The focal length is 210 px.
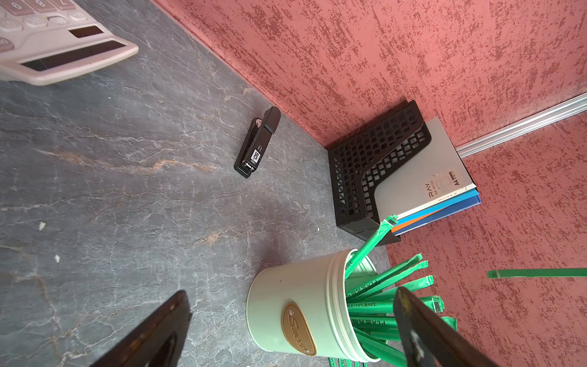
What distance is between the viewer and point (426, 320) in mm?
73

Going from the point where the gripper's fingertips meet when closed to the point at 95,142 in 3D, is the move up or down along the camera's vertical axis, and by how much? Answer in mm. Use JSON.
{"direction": "up", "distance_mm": 90}

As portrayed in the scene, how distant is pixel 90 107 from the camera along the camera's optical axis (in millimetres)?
231

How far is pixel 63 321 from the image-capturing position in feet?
0.546

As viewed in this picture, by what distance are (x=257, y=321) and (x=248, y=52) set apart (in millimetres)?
485

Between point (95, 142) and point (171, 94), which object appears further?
point (171, 94)

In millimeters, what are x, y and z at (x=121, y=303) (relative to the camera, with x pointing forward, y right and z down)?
(196, -161, 108)

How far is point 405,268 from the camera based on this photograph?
0.265 metres

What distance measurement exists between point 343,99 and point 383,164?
0.220 m

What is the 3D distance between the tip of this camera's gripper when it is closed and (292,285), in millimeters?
171

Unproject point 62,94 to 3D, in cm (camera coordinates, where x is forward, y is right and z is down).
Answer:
(21.7, -24.0, -8.6)

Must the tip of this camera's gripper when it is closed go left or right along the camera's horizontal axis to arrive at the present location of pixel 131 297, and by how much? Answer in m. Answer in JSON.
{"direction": "left", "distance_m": 0.157}

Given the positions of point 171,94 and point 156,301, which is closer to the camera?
point 156,301

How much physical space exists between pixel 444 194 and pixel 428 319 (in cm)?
49.2

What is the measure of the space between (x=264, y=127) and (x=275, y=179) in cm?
10.5

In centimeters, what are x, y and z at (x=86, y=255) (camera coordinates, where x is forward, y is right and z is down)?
(18.9, -18.8, 6.3)

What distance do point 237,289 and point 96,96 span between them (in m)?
0.283

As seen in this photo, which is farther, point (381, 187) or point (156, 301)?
point (381, 187)

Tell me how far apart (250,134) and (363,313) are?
1.065 ft

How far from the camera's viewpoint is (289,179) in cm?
47.2

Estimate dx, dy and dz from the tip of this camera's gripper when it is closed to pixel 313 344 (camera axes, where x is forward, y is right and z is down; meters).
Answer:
(0.124, 0.024, 0.111)

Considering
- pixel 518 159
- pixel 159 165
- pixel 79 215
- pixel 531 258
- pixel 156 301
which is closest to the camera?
pixel 79 215

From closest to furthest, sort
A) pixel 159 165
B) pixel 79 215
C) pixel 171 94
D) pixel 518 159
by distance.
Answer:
pixel 79 215 < pixel 159 165 < pixel 171 94 < pixel 518 159

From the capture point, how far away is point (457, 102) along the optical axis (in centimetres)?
59.5

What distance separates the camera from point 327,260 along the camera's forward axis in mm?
246

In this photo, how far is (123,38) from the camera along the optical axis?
0.949 feet

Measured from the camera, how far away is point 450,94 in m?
0.569
